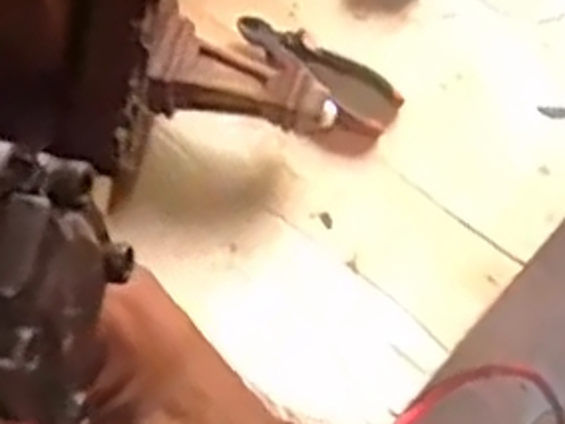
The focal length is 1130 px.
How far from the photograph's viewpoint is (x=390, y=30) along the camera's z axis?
1114mm

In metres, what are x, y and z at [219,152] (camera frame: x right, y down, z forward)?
(-0.056, -0.054, 1.033)

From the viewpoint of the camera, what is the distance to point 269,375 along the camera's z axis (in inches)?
37.90

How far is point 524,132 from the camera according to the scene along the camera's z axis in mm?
1044

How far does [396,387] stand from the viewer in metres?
0.923

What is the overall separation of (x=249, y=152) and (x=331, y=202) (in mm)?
90

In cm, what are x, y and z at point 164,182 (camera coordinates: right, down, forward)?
(-10.5, -2.6, 101.5)

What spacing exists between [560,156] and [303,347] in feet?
0.946

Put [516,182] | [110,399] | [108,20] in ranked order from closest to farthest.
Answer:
[110,399]
[108,20]
[516,182]

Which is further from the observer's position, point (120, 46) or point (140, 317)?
point (120, 46)

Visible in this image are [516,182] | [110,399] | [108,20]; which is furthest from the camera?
[516,182]

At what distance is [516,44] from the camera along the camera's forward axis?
108.1 cm

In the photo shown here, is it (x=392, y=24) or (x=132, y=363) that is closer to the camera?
(x=132, y=363)

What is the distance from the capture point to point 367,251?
3.200ft

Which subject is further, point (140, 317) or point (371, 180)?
point (371, 180)

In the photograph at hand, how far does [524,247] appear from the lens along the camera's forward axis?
974mm

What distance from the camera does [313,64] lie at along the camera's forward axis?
1.044m

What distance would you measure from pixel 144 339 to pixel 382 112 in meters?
0.788

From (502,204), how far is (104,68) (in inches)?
14.71

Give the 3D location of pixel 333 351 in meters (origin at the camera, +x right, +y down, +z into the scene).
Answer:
(0.043, 0.118, 0.957)

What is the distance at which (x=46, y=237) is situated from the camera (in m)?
0.187

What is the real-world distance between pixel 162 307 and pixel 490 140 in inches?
32.35

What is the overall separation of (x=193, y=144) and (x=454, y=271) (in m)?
0.264
